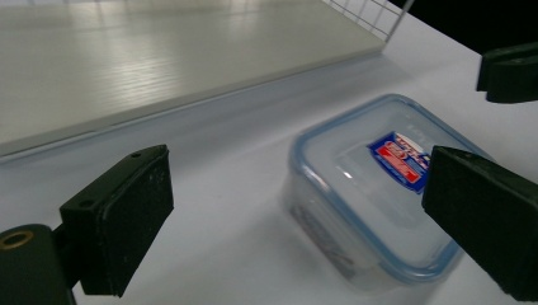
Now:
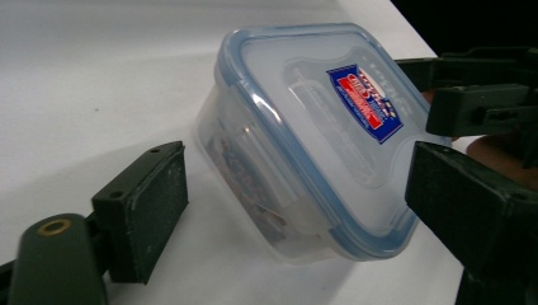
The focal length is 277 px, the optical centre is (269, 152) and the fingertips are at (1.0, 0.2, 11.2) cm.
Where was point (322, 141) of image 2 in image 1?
[365, 201]
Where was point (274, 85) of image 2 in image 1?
[326, 167]
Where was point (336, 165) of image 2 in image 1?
[378, 217]
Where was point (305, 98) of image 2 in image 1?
[349, 171]
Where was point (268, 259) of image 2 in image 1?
[346, 291]
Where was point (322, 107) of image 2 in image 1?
[364, 175]
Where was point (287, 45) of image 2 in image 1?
[337, 136]
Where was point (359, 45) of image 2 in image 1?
[398, 110]
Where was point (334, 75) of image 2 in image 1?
[373, 147]
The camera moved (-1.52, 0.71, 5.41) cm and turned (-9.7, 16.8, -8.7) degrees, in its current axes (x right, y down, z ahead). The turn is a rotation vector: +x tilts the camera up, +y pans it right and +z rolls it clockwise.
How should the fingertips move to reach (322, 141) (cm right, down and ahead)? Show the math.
Match in image 1: (365, 201)
Lens distortion: small
Corrected for the turn = (365, 201) rotated by (9.7, -16.8, 8.7) degrees = (275, 159)
Disparity in x = 275 − 322 = -47 px
Pixels from centre = 275 − 269 = 6 px
Depth = (focal length × move right − pixels from centre × move ahead) / disparity = (277 × (-1.52) − 6 × 5.41) / (-47) = (-421.04 − 32.46) / (-47) = -453.5 / (-47) = 9.6 cm
Right of the camera = (x − centre x) × depth / focal length = (322 − 269) × 9.6 / 277 = 1.8 cm
Down from the camera = (y − centre y) × depth / focal length = (141 − 152) × 9.6 / 277 = -0.4 cm
From the fingertips = (right, down, depth) − fingertips = (1.8, -0.4, 9.6) − (1.0, 0.2, 11.2) = (0.8, -0.6, -1.6) cm
Between the fingers? maybe
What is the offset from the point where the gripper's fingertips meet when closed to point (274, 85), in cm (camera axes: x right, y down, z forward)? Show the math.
Match in image 1: (326, 167)
Lens distortion: small
Corrected for the turn = (326, 167) rotated by (9.7, -16.8, 8.7) degrees = (245, 122)
Disparity in y = 122 − 85 = 37 px
Pixels from centre = 122 − 152 = -30 px
Depth = (focal length × move down − pixels from centre × move ahead) / disparity = (277 × 0.71 − (-30) × 5.41) / 37 = (196.67 − (-162.3)) / 37 = 358.97 / 37 = 9.7 cm
Right of the camera = (x − centre x) × depth / focal length = (274 − 269) × 9.7 / 277 = 0.2 cm
Down from the camera = (y − centre y) × depth / focal length = (85 − 152) × 9.7 / 277 = -2.3 cm
From the fingertips = (right, down, depth) − fingertips = (0.2, -2.3, 9.7) − (1.0, 0.2, 11.2) = (-0.8, -2.5, -1.5) cm
Between the fingers? no
